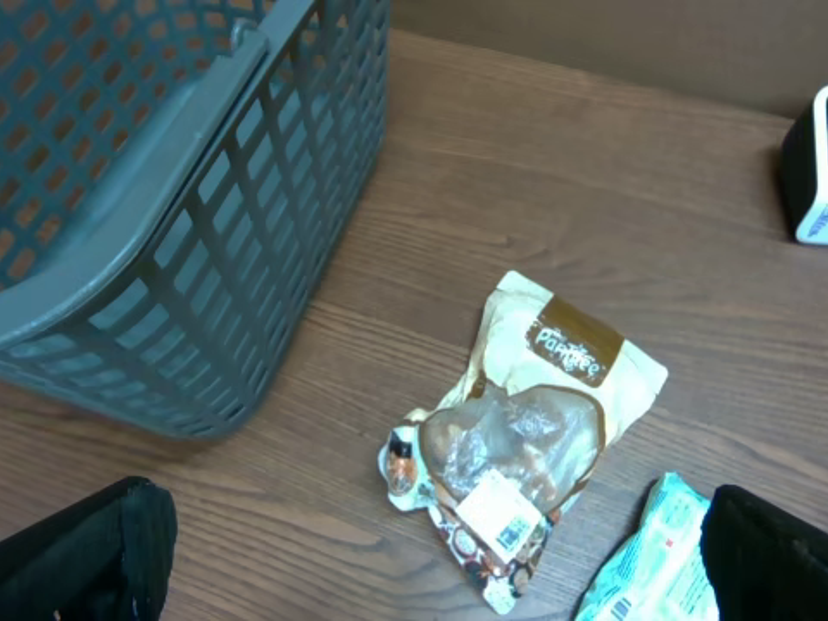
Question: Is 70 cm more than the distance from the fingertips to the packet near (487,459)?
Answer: Yes

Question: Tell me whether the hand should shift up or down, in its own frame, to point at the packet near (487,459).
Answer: Down

